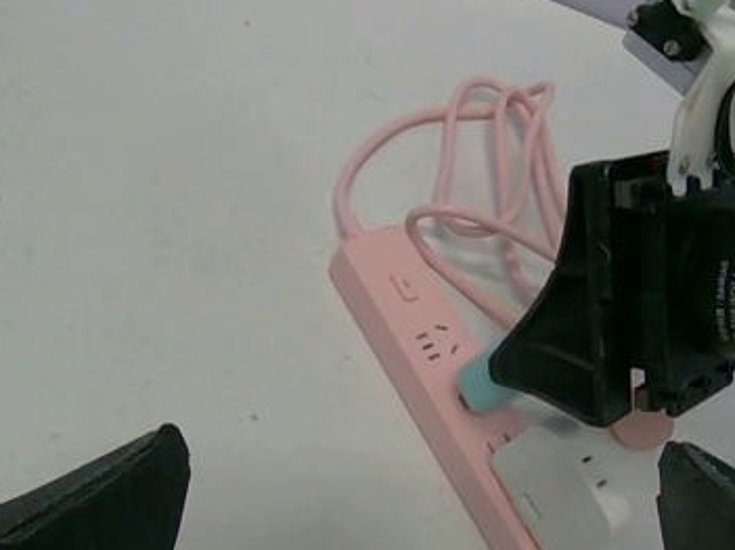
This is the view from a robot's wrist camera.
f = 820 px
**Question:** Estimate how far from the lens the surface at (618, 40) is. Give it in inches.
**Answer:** 28.6

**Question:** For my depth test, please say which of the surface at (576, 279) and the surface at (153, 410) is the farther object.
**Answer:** surface at (153, 410)

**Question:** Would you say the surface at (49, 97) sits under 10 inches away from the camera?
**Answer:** No.

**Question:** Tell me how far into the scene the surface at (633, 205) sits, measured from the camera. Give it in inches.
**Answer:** 11.2

